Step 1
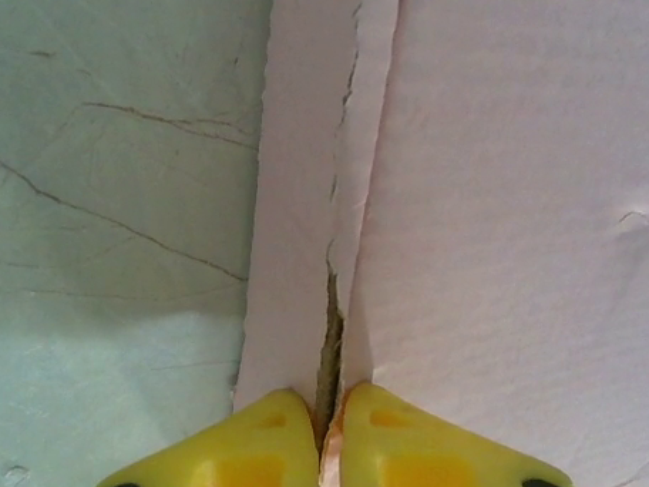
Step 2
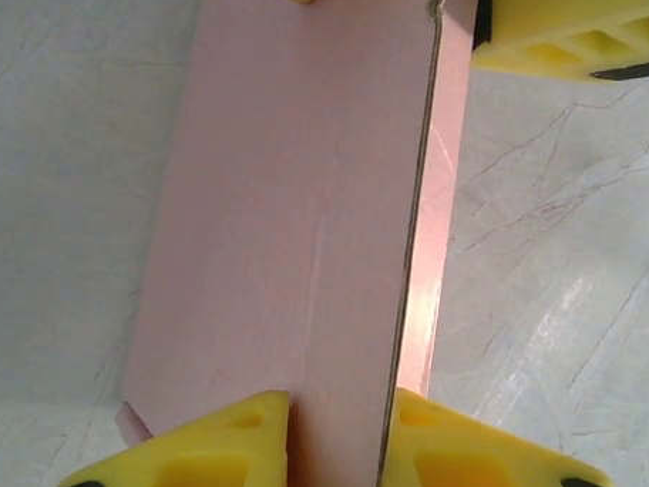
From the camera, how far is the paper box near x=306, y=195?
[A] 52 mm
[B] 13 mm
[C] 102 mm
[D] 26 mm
C
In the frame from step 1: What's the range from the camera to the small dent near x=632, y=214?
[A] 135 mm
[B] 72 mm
A
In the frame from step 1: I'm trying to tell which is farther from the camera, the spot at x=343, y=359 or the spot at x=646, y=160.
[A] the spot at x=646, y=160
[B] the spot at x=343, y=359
A
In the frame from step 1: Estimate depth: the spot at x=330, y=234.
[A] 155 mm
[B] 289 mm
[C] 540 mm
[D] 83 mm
D
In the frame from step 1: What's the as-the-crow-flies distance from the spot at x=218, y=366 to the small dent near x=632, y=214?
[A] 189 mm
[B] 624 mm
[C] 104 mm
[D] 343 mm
C
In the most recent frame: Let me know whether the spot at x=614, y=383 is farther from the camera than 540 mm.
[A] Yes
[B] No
B
